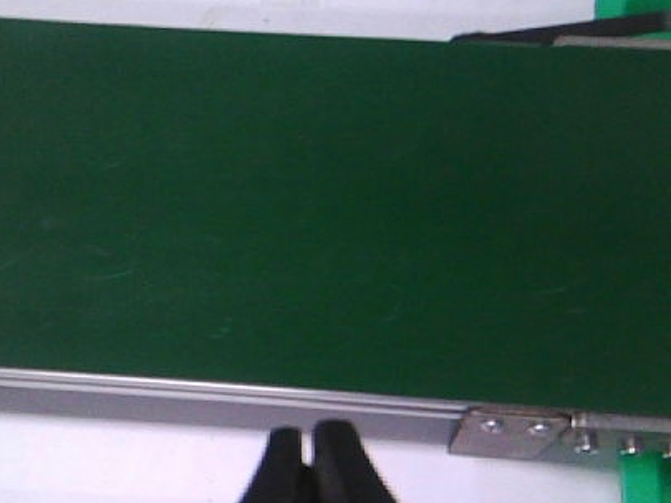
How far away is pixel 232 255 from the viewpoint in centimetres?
29.3

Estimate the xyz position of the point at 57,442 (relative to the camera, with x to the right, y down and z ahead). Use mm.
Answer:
(-115, 79, 334)

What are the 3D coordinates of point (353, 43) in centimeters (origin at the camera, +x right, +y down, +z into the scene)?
(0.7, -8.4, 33.1)

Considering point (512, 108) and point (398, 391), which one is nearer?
point (398, 391)

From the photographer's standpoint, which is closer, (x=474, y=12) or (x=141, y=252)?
(x=141, y=252)

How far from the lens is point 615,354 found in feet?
0.914

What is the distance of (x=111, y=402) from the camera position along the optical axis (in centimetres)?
34.1

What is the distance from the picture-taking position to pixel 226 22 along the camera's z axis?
42.1 centimetres

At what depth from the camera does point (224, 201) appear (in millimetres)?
302

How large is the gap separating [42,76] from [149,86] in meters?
0.043

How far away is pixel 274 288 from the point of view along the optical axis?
0.944ft

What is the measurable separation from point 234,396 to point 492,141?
136mm

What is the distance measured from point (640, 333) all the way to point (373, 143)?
0.117m

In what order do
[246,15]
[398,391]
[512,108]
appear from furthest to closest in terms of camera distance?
[246,15] > [512,108] > [398,391]

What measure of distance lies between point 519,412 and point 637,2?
0.224m

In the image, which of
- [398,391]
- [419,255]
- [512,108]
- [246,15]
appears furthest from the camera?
[246,15]

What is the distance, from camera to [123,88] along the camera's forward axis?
321 mm

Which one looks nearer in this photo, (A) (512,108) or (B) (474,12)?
(A) (512,108)

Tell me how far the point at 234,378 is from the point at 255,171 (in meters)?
0.080

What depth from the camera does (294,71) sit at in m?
0.326

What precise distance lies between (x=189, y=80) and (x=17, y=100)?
0.068 meters

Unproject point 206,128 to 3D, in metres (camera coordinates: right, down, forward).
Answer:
(-0.050, -0.048, 0.314)

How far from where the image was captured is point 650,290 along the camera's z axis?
289mm
